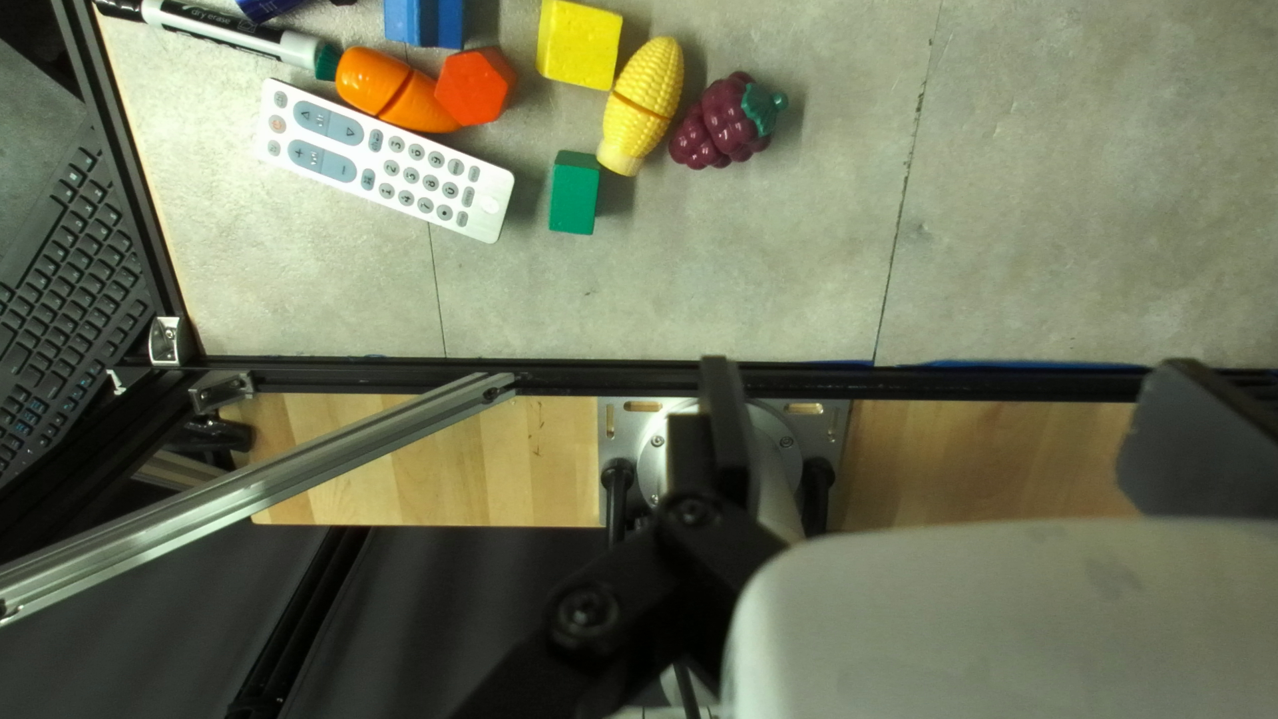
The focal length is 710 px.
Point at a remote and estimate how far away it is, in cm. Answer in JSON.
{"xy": [326, 140], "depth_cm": 41.6}
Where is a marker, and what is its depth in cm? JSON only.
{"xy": [219, 32], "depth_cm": 39.3}
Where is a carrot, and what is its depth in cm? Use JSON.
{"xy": [386, 90], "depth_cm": 39.5}
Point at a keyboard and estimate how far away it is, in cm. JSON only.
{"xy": [67, 307], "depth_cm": 63.1}
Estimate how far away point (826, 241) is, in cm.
46.9
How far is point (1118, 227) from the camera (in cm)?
46.3
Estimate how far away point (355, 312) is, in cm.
49.4
